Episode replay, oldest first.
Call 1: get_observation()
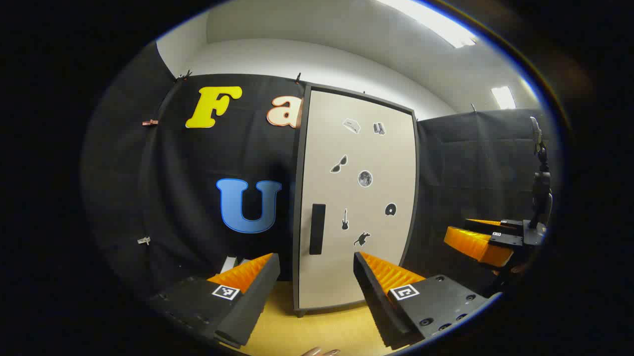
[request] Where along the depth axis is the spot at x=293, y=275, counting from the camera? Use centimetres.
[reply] 37.3 cm.
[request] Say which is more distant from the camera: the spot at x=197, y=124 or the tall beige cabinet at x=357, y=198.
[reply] The spot at x=197, y=124.
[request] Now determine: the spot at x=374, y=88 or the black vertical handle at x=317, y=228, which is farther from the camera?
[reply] The spot at x=374, y=88.
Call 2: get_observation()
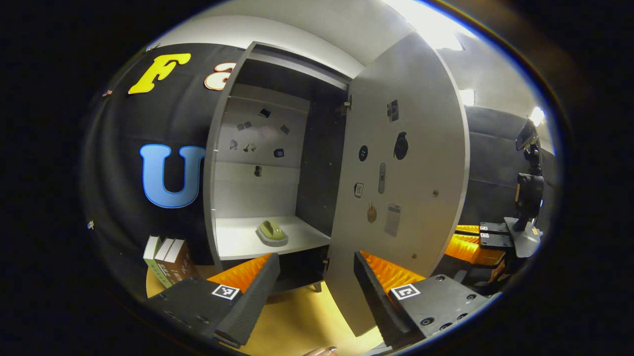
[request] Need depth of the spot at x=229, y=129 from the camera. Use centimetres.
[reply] 51.0 cm.
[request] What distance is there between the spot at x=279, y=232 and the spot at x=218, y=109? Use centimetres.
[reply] 38.8 cm.
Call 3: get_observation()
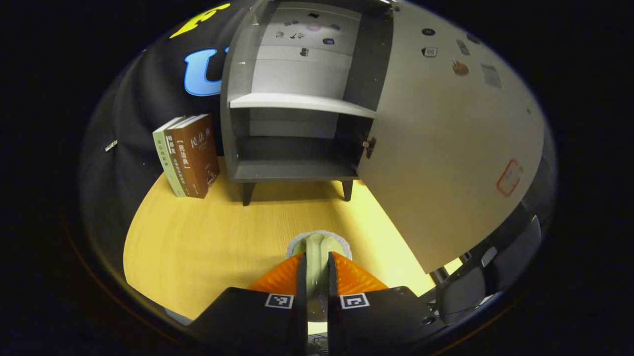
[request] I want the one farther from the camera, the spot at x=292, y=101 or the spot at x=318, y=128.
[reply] The spot at x=318, y=128.
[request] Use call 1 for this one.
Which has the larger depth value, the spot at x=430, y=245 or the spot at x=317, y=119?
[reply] The spot at x=430, y=245.
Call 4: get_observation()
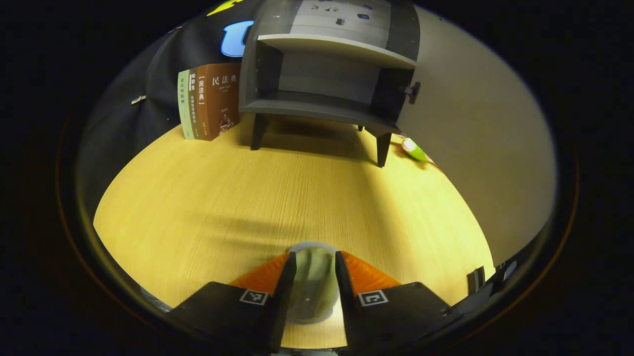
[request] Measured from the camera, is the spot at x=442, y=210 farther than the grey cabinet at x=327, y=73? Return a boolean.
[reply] False
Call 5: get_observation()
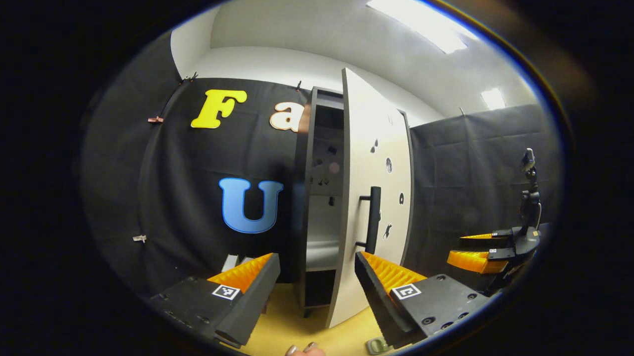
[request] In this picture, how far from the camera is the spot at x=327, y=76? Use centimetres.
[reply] 124.8 cm.
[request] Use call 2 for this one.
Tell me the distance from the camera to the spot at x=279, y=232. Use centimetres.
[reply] 42.5 cm.
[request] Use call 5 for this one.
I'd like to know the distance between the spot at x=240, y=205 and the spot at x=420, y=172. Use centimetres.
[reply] 131.8 cm.
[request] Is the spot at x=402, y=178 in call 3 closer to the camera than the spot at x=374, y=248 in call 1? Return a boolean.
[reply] True
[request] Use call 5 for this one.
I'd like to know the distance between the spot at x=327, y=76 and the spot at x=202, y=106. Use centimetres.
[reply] 116.3 cm.
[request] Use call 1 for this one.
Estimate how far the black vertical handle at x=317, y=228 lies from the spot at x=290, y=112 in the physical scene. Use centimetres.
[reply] 75.3 cm.
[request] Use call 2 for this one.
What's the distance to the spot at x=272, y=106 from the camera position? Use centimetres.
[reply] 58.7 cm.
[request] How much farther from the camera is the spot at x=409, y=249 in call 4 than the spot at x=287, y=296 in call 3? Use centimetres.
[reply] 15.3 cm.
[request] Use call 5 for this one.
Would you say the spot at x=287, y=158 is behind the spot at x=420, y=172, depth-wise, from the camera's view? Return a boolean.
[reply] False
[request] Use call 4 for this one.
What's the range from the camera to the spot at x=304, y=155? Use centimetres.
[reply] 37.8 cm.
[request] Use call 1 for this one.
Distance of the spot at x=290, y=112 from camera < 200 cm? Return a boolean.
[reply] True
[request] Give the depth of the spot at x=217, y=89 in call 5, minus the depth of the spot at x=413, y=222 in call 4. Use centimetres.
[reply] 44.2 cm.
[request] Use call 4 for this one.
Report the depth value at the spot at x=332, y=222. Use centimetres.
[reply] 24.3 cm.
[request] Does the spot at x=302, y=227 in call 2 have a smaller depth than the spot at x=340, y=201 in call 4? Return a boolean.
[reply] False
